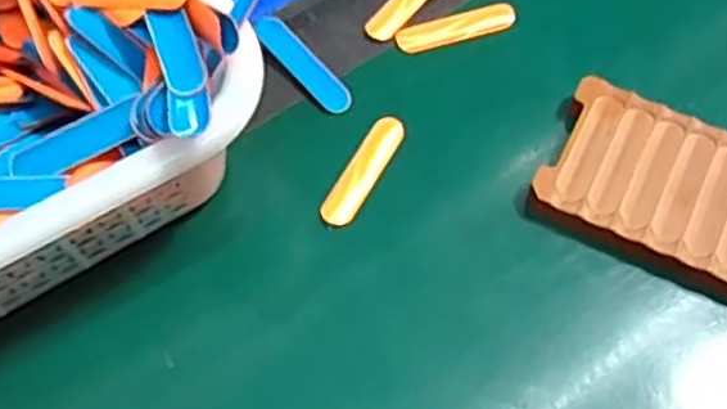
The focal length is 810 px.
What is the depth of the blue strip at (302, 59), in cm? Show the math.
Edge pixels: (256, 18), (346, 110)
True size: about 6.4 cm
Size in the image = sqrt((346 - 256)^2 + (110 - 18)^2) = 129 px
Distance from the camera = focal length * true size / size in the image = 810 * 6.4 / 129 = 40.2 cm
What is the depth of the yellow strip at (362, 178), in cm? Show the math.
Edge pixels: (398, 118), (328, 226)
True size: about 6.1 cm
Size in the image = sqrt((398 - 328)^2 + (226 - 118)^2) = 129 px
Distance from the camera = focal length * true size / size in the image = 810 * 6.1 / 129 = 38.3 cm
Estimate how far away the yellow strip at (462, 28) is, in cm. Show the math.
Edge pixels: (395, 44), (516, 13)
True size: about 6.5 cm
Size in the image = sqrt((516 - 395)^2 + (44 - 13)^2) = 125 px
Distance from the camera = focal length * true size / size in the image = 810 * 6.5 / 125 = 42.1 cm
